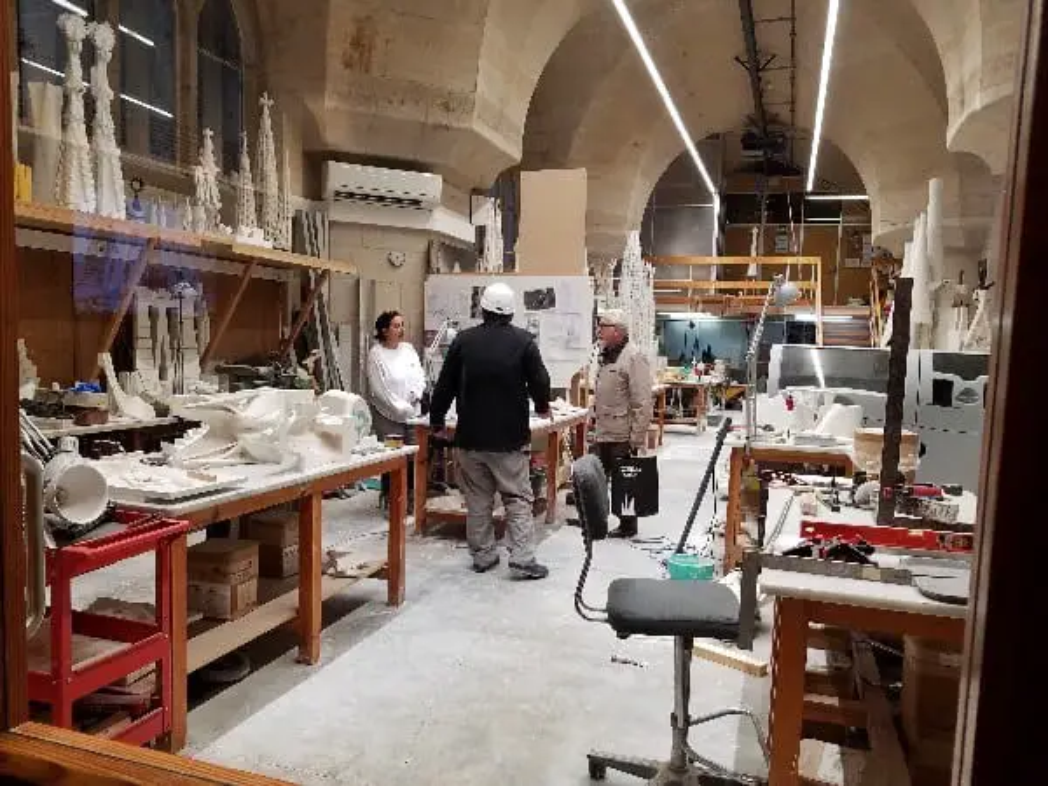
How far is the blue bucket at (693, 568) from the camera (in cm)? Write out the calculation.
Edges: (666, 566), (714, 567)
True size ≈ 25.8 cm
Size in pixels = sqrt((714 - 666)^2 + (567 - 566)^2) = 48 px
Focal length ≈ 850 px
Distance = focal length * true size / size in pixels = 850 * 25.8 / 48 = 456.9 cm
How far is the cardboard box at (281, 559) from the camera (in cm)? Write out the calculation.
Edges: (258, 561), (299, 562)
True size ≈ 18.7 cm
Size in pixels = sqrt((299 - 258)^2 + (562 - 561)^2) = 41 px
Distance = focal length * true size / size in pixels = 850 * 18.7 / 41 = 387.7 cm
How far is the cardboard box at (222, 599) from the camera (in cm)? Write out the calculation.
Edges: (187, 602), (257, 598)
True size ≈ 27.8 cm
Size in pixels = sqrt((257 - 187)^2 + (602 - 598)^2) = 70 px
Distance = focal length * true size / size in pixels = 850 * 27.8 / 70 = 337.6 cm
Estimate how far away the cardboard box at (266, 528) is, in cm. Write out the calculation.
Edges: (241, 529), (298, 529)
True size ≈ 26.3 cm
Size in pixels = 298 - 241 = 57 px
Distance = focal length * true size / size in pixels = 850 * 26.3 / 57 = 392.2 cm
